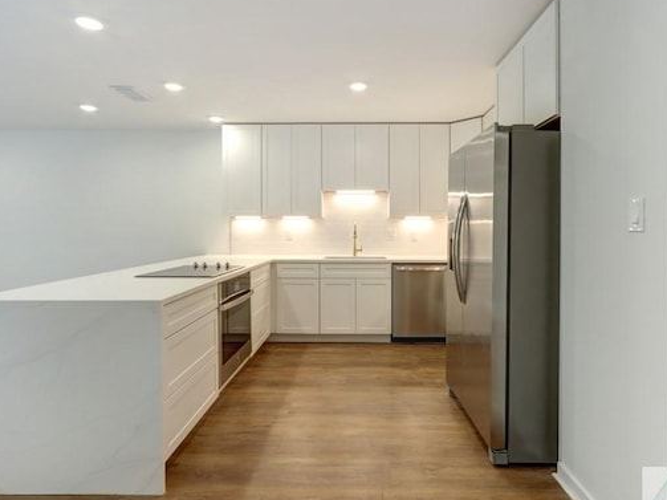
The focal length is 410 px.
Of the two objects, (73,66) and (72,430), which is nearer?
(72,430)

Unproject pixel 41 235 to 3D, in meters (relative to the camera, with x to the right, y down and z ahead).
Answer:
(-3.75, -0.19, 5.49)

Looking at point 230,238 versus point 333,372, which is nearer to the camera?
point 333,372

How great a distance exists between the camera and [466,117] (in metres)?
4.48

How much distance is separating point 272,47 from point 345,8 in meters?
0.70

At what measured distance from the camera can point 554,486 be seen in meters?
1.99

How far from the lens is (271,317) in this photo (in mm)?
4638

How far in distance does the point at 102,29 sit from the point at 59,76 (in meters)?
1.15

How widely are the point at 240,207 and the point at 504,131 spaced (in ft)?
11.5

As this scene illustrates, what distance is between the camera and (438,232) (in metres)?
5.06

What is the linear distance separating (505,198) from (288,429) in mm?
1900

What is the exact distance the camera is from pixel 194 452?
2362 mm

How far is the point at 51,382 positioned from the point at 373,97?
326 centimetres

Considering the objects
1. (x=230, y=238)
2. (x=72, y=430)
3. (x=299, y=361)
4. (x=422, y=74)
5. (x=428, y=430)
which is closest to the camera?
(x=72, y=430)

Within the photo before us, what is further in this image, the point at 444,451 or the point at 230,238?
the point at 230,238

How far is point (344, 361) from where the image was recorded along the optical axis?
399cm

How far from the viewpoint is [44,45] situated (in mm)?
2904

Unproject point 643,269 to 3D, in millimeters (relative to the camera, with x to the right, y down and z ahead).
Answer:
(1093, 70, 1389)

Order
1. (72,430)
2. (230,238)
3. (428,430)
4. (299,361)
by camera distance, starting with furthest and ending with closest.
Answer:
(230,238) → (299,361) → (428,430) → (72,430)

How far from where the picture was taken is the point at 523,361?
2.13 m

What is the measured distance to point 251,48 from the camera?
284 cm

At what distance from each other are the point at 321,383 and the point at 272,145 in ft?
9.37

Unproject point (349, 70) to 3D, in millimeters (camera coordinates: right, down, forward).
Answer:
(131, -1414, 3202)
